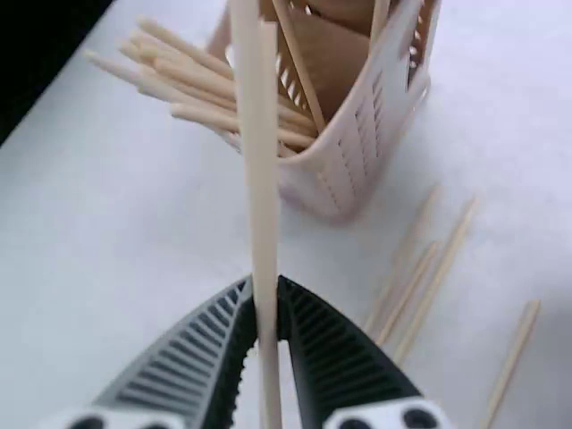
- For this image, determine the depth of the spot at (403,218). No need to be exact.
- 0.29 m
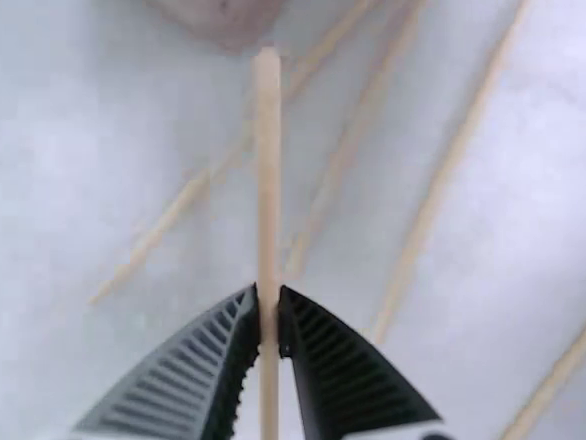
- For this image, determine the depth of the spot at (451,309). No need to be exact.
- 0.18 m
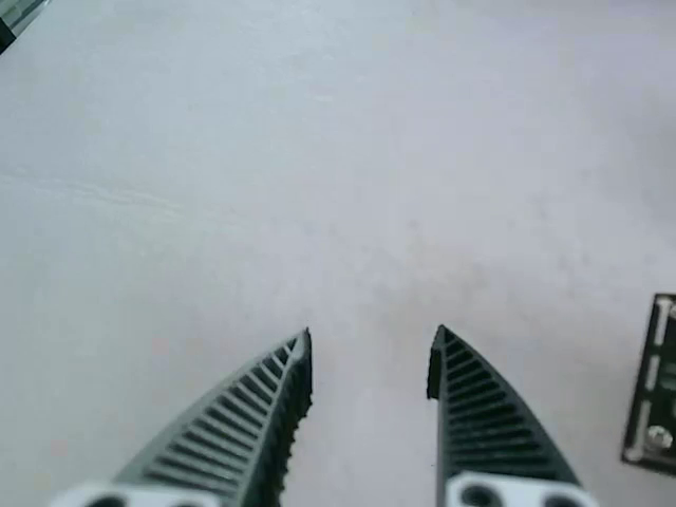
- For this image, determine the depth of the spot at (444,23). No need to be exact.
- 0.29 m
